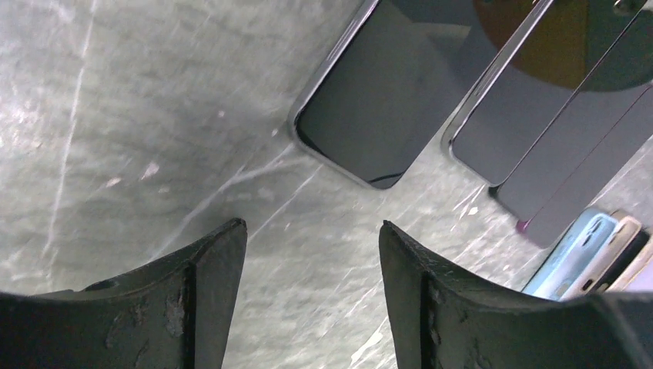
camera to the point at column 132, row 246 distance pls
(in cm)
13.3 centimetres
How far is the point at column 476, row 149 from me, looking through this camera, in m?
0.194 metres
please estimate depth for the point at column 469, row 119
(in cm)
17.9 centimetres
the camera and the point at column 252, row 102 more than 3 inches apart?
yes
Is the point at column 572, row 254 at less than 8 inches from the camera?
no
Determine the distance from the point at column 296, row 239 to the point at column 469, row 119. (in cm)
11.3 centimetres
